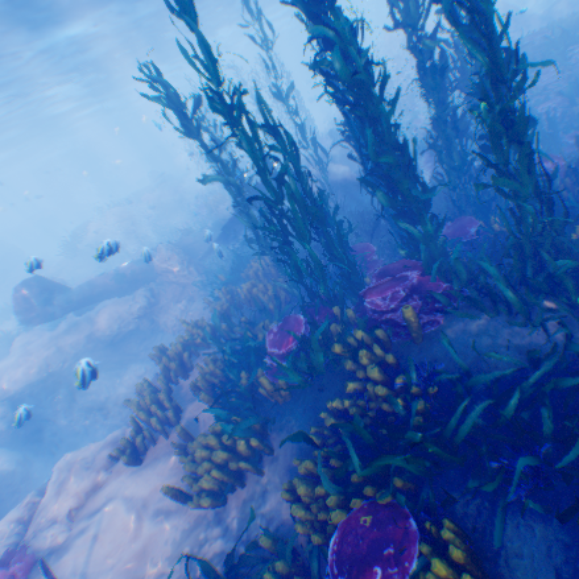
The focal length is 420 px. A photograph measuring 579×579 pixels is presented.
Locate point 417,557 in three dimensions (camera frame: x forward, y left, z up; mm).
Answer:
(4547, -1337, -2725)

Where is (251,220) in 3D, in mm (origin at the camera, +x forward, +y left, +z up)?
(9801, 859, 1633)

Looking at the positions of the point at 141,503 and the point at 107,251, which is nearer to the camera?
the point at 141,503

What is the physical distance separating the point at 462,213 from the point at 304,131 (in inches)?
232

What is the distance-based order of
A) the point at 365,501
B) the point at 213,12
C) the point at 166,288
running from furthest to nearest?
the point at 213,12, the point at 166,288, the point at 365,501

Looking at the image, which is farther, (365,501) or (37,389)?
(37,389)

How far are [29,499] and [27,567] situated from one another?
2.44 meters

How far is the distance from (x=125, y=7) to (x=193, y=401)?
2282 centimetres

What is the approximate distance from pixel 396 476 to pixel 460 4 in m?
5.82

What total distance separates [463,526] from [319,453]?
1.82 m

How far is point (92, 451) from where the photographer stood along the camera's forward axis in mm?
10126

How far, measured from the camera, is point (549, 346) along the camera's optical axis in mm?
4874

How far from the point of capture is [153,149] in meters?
57.5

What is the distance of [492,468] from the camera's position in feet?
15.3

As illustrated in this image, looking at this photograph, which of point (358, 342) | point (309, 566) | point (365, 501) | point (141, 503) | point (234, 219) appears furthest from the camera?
point (234, 219)

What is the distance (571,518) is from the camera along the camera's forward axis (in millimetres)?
4159

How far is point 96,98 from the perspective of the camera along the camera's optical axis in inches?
1648

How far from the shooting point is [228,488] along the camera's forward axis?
24.4 ft

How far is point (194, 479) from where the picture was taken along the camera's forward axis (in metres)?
7.61

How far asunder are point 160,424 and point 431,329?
5.71 meters

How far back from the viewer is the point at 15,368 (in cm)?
1895

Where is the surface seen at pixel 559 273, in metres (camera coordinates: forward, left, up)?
(5.44, -3.67, 0.22)

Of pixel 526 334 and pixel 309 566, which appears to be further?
pixel 309 566
